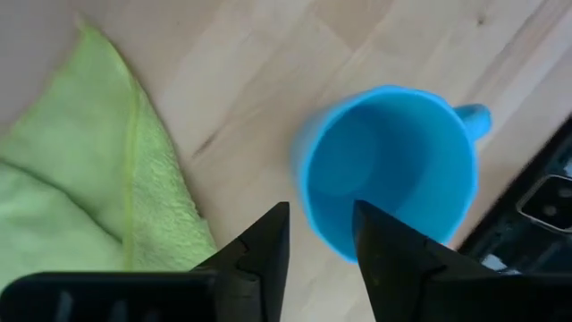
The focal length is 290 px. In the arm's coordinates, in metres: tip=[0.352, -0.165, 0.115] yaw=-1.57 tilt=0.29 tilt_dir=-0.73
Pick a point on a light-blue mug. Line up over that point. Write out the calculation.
Light-blue mug: pixel (388, 165)
Spot straight below the gripper: (272, 169)
Error right in the picture ~ 0.079 m
Error up in the picture ~ 0.005 m
Picture right, in the arm's axes = (cos(yaw), sin(yaw)) = (cos(-1.57), sin(-1.57)) = (0.001, -1.000)
Picture up, in the arm's axes = (-sin(yaw), cos(yaw)) = (1.000, 0.001)
Move = error right * picture right + error up * picture up = 0.079 * (0.001, -1.000) + 0.005 * (1.000, 0.001) = (0.005, -0.079) m
Target = tip + move = (0.352, -0.165) + (0.005, -0.079) = (0.357, -0.244) m
Distance to move = sqrt(0.005**2 + (-0.079)**2) = 0.079 m
Lined up to begin with (within 0.02 m)? 0.079 >= 0.02, so no
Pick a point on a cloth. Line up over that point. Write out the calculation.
Cloth: pixel (89, 179)
Spot straight below the gripper: (272, 169)
Error right in the picture ~ -0.127 m
Error up in the picture ~ -0.002 m
Picture right, in the arm's axes = (cos(yaw), sin(yaw)) = (cos(-1.57), sin(-1.57)) = (0.001, -1.000)
Picture up, in the arm's axes = (-sin(yaw), cos(yaw)) = (1.000, 0.001)
Move = error right * picture right + error up * picture up = -0.127 * (0.001, -1.000) + (-0.002) * (1.000, 0.001) = (-0.002, 0.127) m
Target = tip + move = (0.352, -0.165) + (-0.002, 0.127) = (0.350, -0.038) m
Distance to move = sqrt((-0.002)**2 + 0.127**2) = 0.127 m
Lined up to begin with (within 0.02 m)? 0.127 >= 0.02, so no
